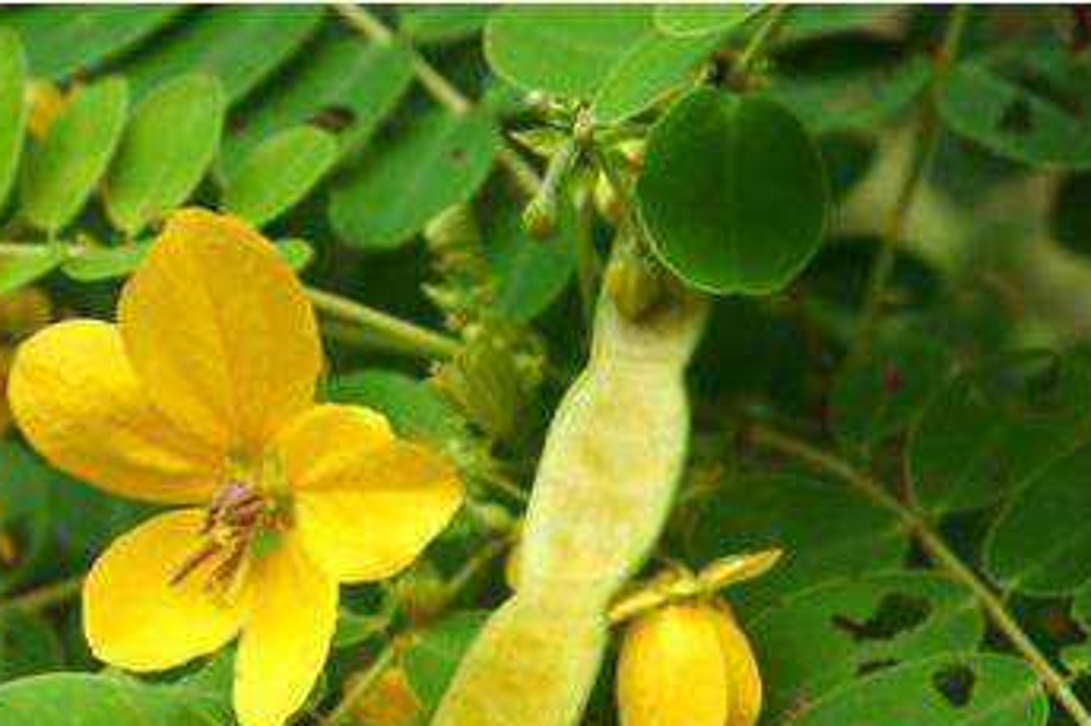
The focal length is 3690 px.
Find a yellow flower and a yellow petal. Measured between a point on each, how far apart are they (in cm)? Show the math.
Yellow flower: at (226, 464), depth: about 40.2 cm
Yellow petal: at (220, 331), depth: about 38.8 cm
Offset in the image plane: about 1.3 cm
Depth offset = 40.2 - 38.8 = 1.4 cm
Straight-line distance = sqrt(offset in the image plane^2 + depth offset^2) = sqrt(1.3^2 + 1.4^2) = 1.9 cm
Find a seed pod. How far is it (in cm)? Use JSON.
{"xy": [537, 632], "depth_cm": 38.0}
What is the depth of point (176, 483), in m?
0.404
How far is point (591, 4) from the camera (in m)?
0.434
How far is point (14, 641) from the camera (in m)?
0.501
